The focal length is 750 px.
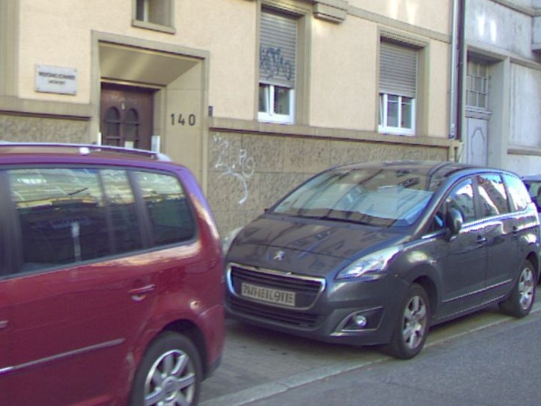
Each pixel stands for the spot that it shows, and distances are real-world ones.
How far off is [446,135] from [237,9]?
6693mm

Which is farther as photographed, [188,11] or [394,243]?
[188,11]

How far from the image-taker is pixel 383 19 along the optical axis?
14310 mm

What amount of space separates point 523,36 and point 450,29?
4.11 meters

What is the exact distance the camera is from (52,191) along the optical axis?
3.55m

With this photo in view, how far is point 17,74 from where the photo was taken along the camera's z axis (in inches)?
308

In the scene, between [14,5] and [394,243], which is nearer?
[394,243]

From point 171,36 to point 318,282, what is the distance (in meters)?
4.55

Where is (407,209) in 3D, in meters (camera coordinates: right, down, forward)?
(1.18, 0.04, 7.35)

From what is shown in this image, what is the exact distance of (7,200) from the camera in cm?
344

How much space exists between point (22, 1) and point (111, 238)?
4831mm

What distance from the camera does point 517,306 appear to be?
9.05 m

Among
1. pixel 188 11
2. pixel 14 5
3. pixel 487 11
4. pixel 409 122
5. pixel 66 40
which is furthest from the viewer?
pixel 487 11

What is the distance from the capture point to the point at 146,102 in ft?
33.8

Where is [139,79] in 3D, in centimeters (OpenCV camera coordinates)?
(-172, -159, 993)

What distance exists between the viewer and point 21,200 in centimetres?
345

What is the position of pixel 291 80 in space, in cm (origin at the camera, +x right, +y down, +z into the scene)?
(31, -189, 1238)

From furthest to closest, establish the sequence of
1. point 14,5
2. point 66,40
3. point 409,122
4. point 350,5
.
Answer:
1. point 409,122
2. point 350,5
3. point 66,40
4. point 14,5

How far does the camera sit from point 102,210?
12.7 feet

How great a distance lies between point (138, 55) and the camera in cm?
950

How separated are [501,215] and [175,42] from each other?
433 centimetres

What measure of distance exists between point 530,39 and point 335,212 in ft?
47.4

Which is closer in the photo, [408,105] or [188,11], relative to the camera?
[188,11]
